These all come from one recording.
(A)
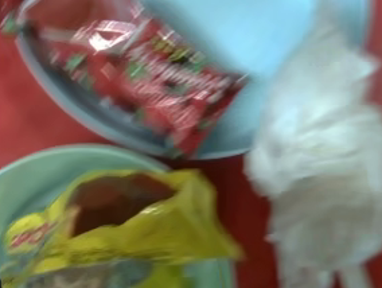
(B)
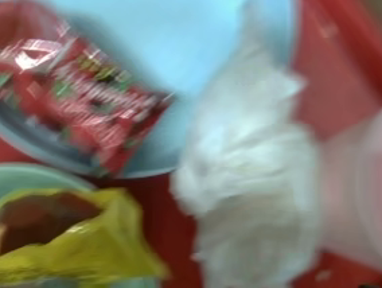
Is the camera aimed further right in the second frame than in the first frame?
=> Yes
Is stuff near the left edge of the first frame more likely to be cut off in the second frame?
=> Yes
